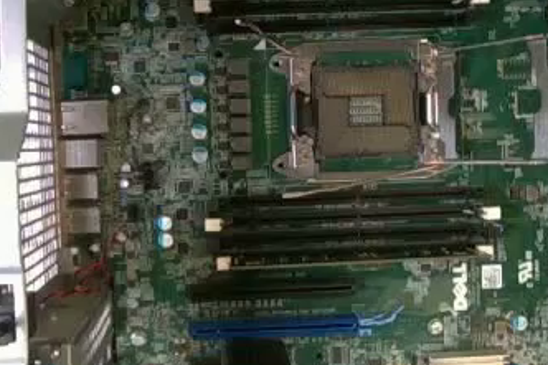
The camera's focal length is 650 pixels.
Input: Please estimate how far the CPU socket near (365, 101) lies from the motherboard near (350, 156). Report lengths in cm. No need to be exact. Spell it out.
Output: Three centimetres.
Input: How wide does the CPU socket near (365, 101) measure? Report lengths in cm. No need to be exact. Spell it out.
Output: Eight centimetres.
Input: Estimate depth: the motherboard near (350, 156). Report lengths in cm. No need to be exact. Spell it out.
Output: Thirty-five centimetres.
